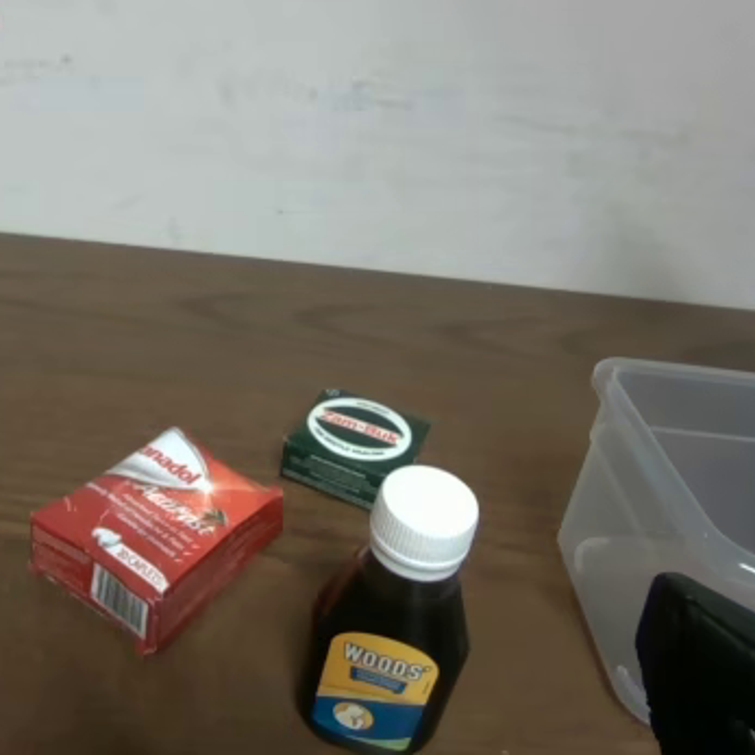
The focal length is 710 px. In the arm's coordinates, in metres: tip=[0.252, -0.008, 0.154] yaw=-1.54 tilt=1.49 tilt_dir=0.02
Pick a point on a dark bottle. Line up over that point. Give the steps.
Dark bottle: at (386, 649)
Spot straight below the gripper: below the image
Error right in the image ≈ 0.046 m
Error up in the image ≈ 0.080 m
Image right, in the arm's axes = (cos(yaw), sin(yaw)) = (cos(-1.54), sin(-1.54)) = (0.031, -1.000)
Image up, in the arm's axes = (-sin(yaw), cos(yaw)) = (1.000, 0.031)
Move = error right · image right + error up · image up = 0.046 · (0.031, -1.000) + 0.080 · (1.000, 0.031) = (0.081, -0.044) m
Target = tip + move = (0.252, -0.008) + (0.081, -0.044) = (0.333, -0.052) m
Distance to move = √(0.081² + (-0.044)²) = 0.092 m
Lined up to begin with (within 0.02 m)? 0.092 ≥ 0.02, so no
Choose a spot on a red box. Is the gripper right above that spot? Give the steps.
Red box: at (144, 540)
Spot straight below the gripper: below the image
Error right in the image ≈ -0.039 m
Error up in the image ≈ 0.140 m
Image right, in the arm's axes = (cos(yaw), sin(yaw)) = (cos(-1.54), sin(-1.54)) = (0.031, -1.000)
Image up, in the arm's axes = (-sin(yaw), cos(yaw)) = (1.000, 0.031)
Move = error right · image right + error up · image up = -0.039 · (0.031, -1.000) + 0.140 · (1.000, 0.031) = (0.139, 0.043) m
Target = tip + move = (0.252, -0.008) + (0.139, 0.043) = (0.391, 0.035) m
Distance to move = √(0.139² + 0.043²) = 0.145 m
Lined up (within 0.02 m)? 0.145 ≥ 0.02, so no
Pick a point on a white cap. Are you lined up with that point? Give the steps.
White cap: at (425, 512)
Spot straight below the gripper: below the image
Error right in the image ≈ 0.049 m
Error up in the image ≈ 0.089 m
Image right, in the arm's axes = (cos(yaw), sin(yaw)) = (cos(-1.54), sin(-1.54)) = (0.031, -1.000)
Image up, in the arm's axes = (-sin(yaw), cos(yaw)) = (1.000, 0.031)
Move = error right · image right + error up · image up = 0.049 · (0.031, -1.000) + 0.089 · (1.000, 0.031) = (0.091, -0.046) m
Target = tip + move = (0.252, -0.008) + (0.091, -0.046) = (0.343, -0.054) m
Distance to move = √(0.091² + (-0.046)²) = 0.102 m
Lined up (within 0.02 m)? 0.102 ≥ 0.02, so no
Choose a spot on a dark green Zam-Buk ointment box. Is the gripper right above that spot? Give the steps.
Dark green Zam-Buk ointment box: at (357, 438)
Spot straight below the gripper: below the image
Error right in the image ≈ 0.057 m
Error up in the image ≈ 0.234 m
Image right, in the arm's axes = (cos(yaw), sin(yaw)) = (cos(-1.54), sin(-1.54)) = (0.031, -1.000)
Image up, in the arm's axes = (-sin(yaw), cos(yaw)) = (1.000, 0.031)
Move = error right · image right + error up · image up = 0.057 · (0.031, -1.000) + 0.234 · (1.000, 0.031) = (0.236, -0.050) m
Target = tip + move = (0.252, -0.008) + (0.236, -0.050) = (0.488, -0.058) m
Distance to move = √(0.236² + (-0.050)²) = 0.241 m
Lined up (within 0.02 m)? 0.241 ≥ 0.02, so no
